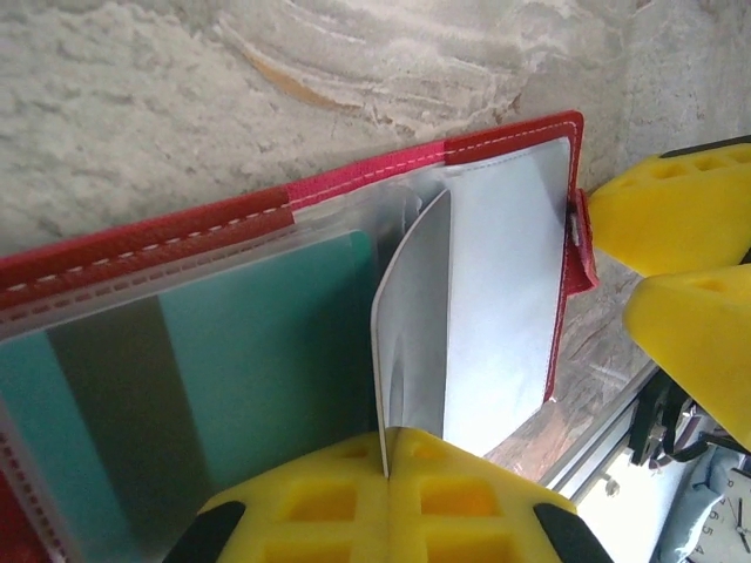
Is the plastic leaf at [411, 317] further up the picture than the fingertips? Yes.
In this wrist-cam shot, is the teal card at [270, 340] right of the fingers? No.
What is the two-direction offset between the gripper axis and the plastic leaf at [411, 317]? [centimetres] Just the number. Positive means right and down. [0.5, -2.1]
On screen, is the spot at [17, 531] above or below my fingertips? Below.
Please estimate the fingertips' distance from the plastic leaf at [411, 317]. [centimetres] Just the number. 2.9
